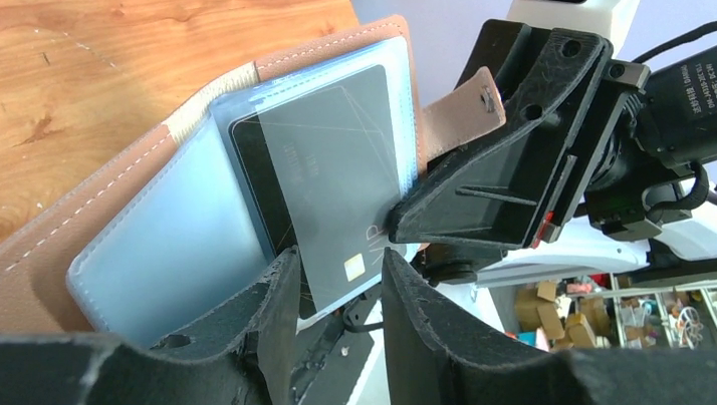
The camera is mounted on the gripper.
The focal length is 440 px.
**Which is the far one, the spot at pixel (454, 32) or the spot at pixel (199, 110)?
A) the spot at pixel (199, 110) B) the spot at pixel (454, 32)**
B

**What distance separates the spot at pixel (301, 298) from the camera?
A) 49.6 cm B) 15.8 cm C) 88.0 cm D) 28.0 cm**
B

**What's the depth to the spot at pixel (582, 267)?
A) 60.2 cm B) 36.4 cm C) 164.2 cm D) 99.4 cm**
A

